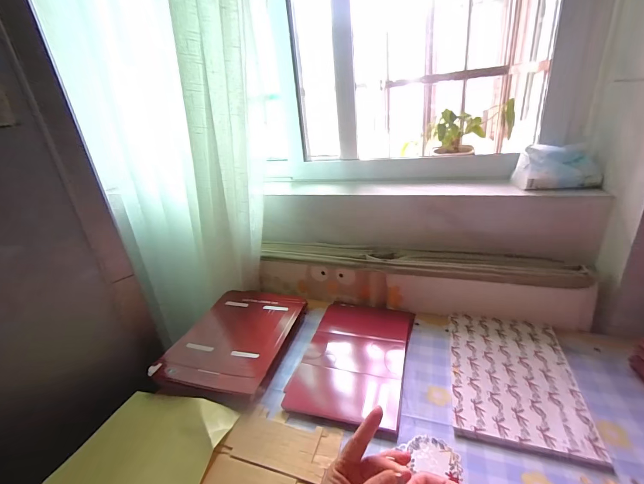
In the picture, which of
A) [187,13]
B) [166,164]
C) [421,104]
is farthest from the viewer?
[421,104]

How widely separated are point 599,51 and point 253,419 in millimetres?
893

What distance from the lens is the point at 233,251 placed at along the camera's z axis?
749mm

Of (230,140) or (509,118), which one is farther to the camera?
(509,118)

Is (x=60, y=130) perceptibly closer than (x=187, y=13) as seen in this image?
Yes

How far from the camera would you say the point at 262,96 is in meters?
0.677

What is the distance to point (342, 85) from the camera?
32.87 inches

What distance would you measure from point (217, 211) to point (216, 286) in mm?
184

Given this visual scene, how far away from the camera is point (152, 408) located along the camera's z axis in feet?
1.670

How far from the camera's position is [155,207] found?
80.3 cm

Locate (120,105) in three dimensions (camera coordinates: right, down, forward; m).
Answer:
(-0.430, -0.290, 0.679)

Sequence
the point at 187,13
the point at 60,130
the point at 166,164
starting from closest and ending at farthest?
the point at 60,130 < the point at 187,13 < the point at 166,164

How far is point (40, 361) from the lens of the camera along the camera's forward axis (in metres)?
0.766

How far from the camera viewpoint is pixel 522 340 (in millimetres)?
570

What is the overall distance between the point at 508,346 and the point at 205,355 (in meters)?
0.592

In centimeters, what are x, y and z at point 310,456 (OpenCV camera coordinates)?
(-1.5, 28.4, 42.4)

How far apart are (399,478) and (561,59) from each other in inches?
30.29

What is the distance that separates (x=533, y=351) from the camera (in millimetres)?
543

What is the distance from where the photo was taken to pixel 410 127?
1.025 metres

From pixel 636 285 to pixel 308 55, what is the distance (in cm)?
85.2

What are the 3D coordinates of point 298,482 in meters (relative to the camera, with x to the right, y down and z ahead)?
(-0.030, 0.298, 0.397)

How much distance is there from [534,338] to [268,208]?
1.925ft

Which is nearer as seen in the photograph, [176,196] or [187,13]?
[187,13]
